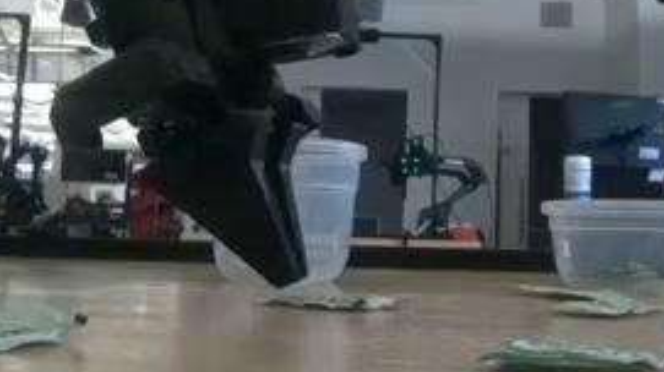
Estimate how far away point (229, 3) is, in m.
0.36
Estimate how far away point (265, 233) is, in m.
0.35
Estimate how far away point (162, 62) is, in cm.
28.3
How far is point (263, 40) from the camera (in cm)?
35.1
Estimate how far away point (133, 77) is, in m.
0.28
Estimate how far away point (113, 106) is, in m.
0.28
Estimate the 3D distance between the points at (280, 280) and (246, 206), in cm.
3.7
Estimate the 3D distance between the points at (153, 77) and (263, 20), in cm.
7.9
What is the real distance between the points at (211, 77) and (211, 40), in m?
0.06
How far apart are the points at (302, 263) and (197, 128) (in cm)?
8.2
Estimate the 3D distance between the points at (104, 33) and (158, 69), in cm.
9.7
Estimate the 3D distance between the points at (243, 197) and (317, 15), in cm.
8.6
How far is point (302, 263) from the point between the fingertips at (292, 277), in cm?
0.9
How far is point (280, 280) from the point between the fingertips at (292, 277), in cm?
1.1
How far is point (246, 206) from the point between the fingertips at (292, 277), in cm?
4.1
